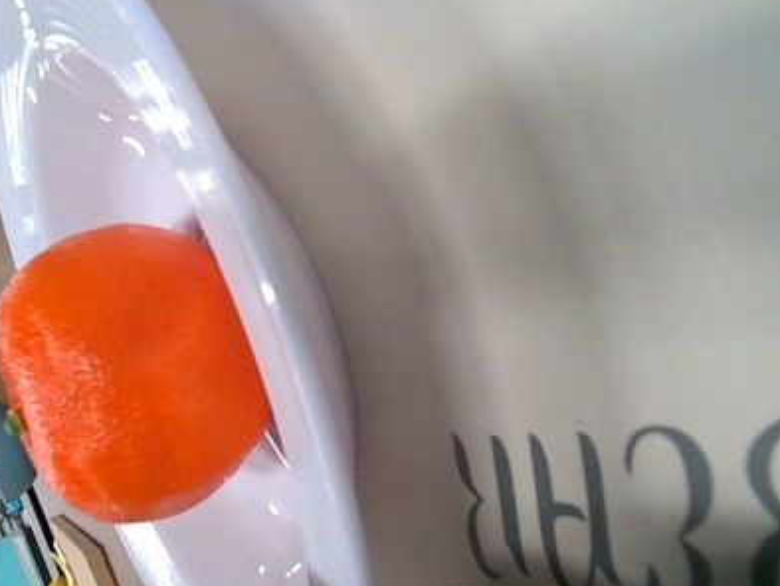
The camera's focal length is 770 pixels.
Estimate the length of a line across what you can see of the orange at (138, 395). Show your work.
Physical size ≈ 6.7 cm
Edges: (75, 236), (184, 509)
Apparent size = sqrt((184 - 75)^2 + (509 - 236)^2) = 294 px
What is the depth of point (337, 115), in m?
0.148
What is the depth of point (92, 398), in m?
0.159
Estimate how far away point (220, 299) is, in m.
0.171
